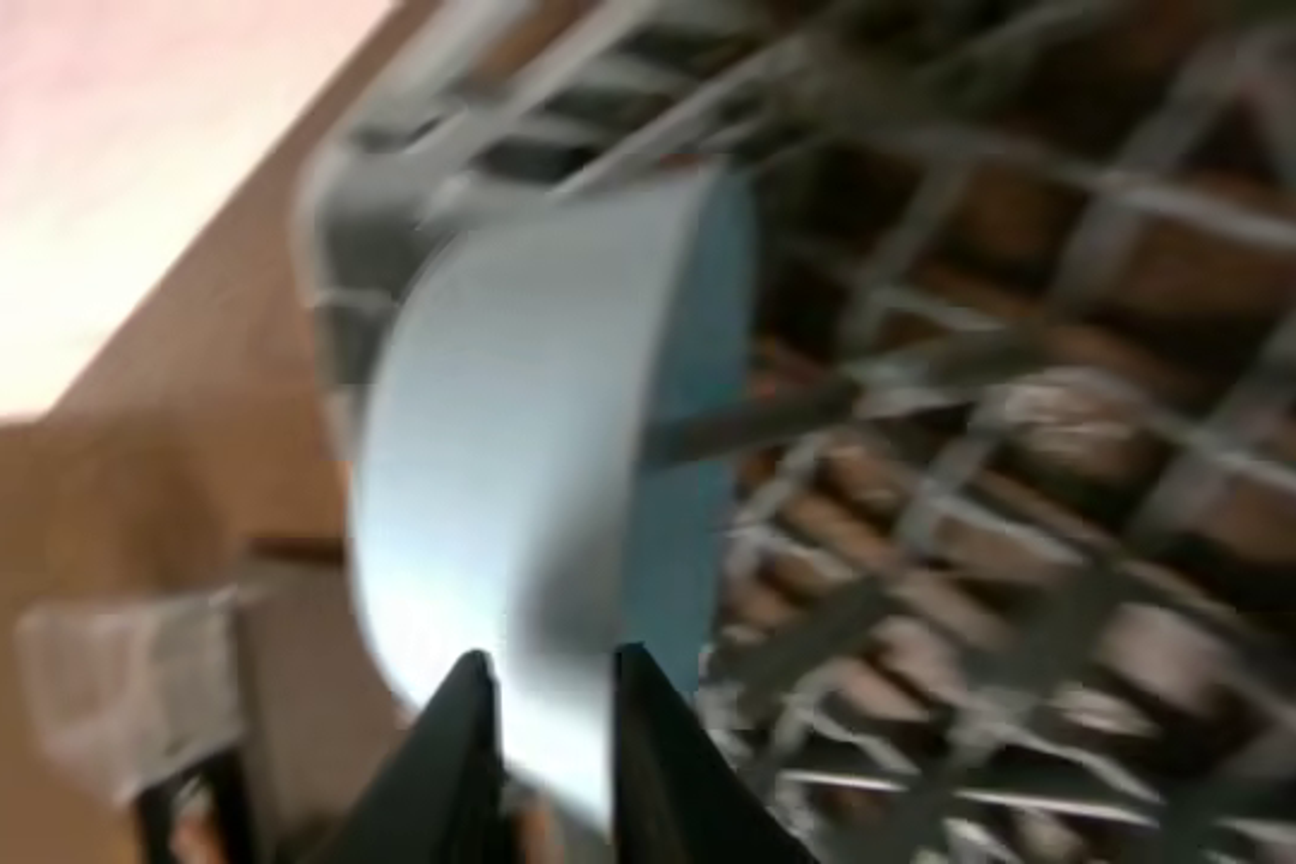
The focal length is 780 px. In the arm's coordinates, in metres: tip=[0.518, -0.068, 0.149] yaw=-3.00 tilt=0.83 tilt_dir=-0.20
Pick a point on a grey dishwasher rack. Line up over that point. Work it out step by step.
Grey dishwasher rack: at (978, 481)
Where the gripper would land: (952, 504)
Error right in the image ≈ 0.005 m
Error up in the image ≈ 0.007 m
Image right, in the arm's axes = (cos(yaw), sin(yaw)) = (cos(-3.00), sin(-3.00)) = (-0.990, -0.141)
Image up, in the arm's axes = (-sin(yaw), cos(yaw)) = (0.141, -0.990)
Move = error right × image right + error up × image up = 0.005 × (-0.990, -0.141) + 0.007 × (0.141, -0.990) = (-0.004, -0.008) m
Target = tip + move = (0.518, -0.068) + (-0.004, -0.008) = (0.514, -0.076) m
Length of the move = √((-0.004)² + (-0.008)²) = 0.009 m
Lined up already (within 0.02 m)? 0.009 < 0.02, so yes
